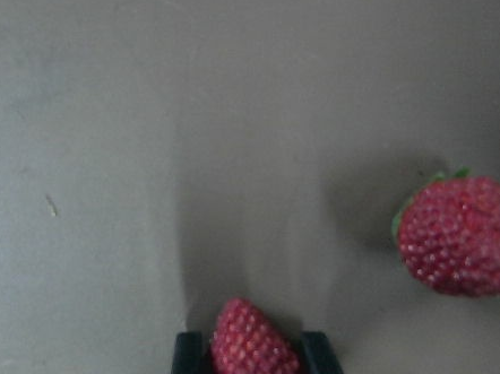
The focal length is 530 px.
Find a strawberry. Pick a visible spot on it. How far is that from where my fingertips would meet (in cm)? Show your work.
Where the fingertips would meet: at (250, 365), depth: about 16.0 cm
Strawberry: at (466, 237), depth: about 12.2 cm
Forward = object depth - fingertip depth = 12.2 - 16.0 = -3.8 cm
Right of the fingertips: about 4.7 cm
Down from the fingertips: about -4.4 cm
Total distance = sqrt(forward^2 + right^2 + down^2) = sqrt((-3.8)^2 + 4.7^2 + (-4.4)^2) = 7.5 cm
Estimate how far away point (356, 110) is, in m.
0.140
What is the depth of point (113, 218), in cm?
14.6
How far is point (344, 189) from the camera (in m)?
0.145
